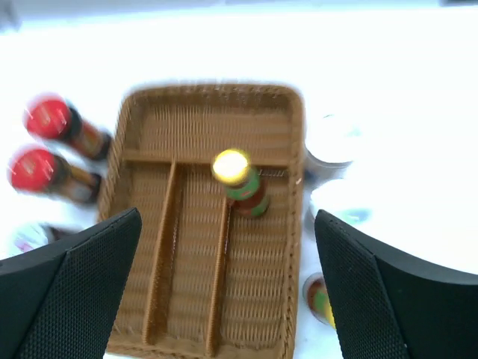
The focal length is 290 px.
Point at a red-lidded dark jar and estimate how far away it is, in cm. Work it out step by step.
Location: (39, 171)
Edge pixels: (51, 193), (59, 155)
Size in pixels = sqrt((59 - 51)^2 + (193 - 155)^2) = 39 px
Actual size: about 5.3 cm
Depth = focal length * actual size / size in pixels = 290 * 5.3 / 39 = 39.4 cm
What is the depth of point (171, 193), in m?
0.43
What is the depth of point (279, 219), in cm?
44.3
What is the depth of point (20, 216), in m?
0.52
